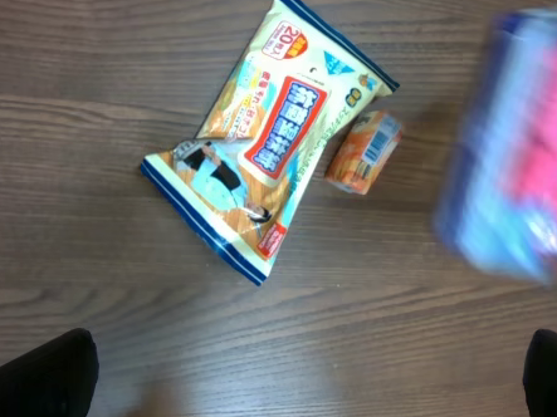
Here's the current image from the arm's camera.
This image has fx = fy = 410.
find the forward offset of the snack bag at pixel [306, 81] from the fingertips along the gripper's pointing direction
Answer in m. 0.286
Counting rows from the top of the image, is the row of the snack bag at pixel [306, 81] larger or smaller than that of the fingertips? smaller
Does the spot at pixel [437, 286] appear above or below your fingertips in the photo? above
